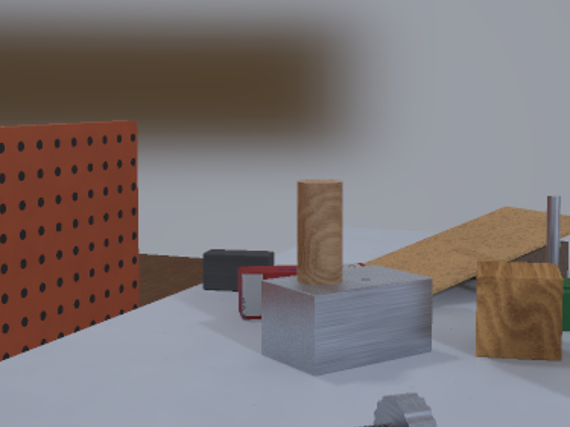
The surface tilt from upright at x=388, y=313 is 0°.
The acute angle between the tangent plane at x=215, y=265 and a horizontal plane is 90°.
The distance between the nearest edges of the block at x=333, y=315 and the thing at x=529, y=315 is 3 centimeters.
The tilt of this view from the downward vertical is 83°.
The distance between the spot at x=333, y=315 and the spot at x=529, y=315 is 13 centimeters.
